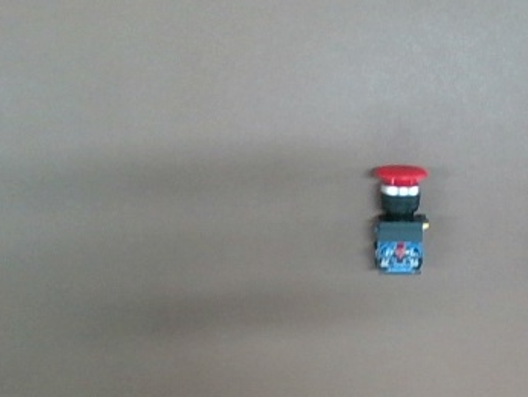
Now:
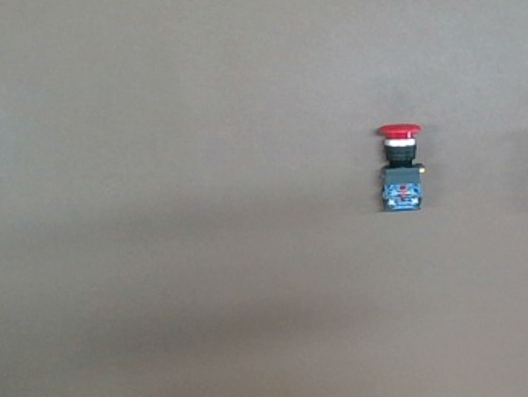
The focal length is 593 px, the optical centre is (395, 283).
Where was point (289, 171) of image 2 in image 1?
[259, 215]
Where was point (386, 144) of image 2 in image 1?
[383, 191]
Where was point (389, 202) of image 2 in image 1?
[382, 263]
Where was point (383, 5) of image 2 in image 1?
[389, 15]
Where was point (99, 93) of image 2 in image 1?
[20, 104]
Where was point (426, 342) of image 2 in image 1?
out of view
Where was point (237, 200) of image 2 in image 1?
[192, 247]
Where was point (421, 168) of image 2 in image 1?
[425, 223]
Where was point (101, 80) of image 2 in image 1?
[22, 87]
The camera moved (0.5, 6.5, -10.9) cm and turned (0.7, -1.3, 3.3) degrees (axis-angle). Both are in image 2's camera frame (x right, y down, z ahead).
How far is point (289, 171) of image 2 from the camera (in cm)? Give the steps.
Same point in image 1: (259, 215)
Lens distortion: small
Without the rotation = (259, 215) rotated by (-0.7, 1.3, -3.3) degrees = (270, 230)
Shift in y = 230 - 171 = 59 px
Pixels from centre = 230 - 283 = -53 px
Depth = (focal length · move down - pixels from centre · move ahead) / shift = (593 · 6.5 - (-53) · (-10.9)) / 59 = (3854.5 - 577.7) / 59 = 3276.8 / 59 = 55.5 cm
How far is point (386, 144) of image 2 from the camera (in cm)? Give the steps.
Same point in image 1: (383, 191)
Lens distortion: small
Without the rotation = (383, 191) rotated by (-0.7, 1.3, -3.3) degrees = (391, 199)
Shift in y = 199 - 144 = 55 px
Pixels from centre = 199 - 283 = -84 px
Depth = (focal length · move down - pixels from centre · move ahead) / shift = (593 · 6.5 - (-84) · (-10.9)) / 55 = (3854.5 - 915.6) / 55 = 2938.9 / 55 = 53.4 cm
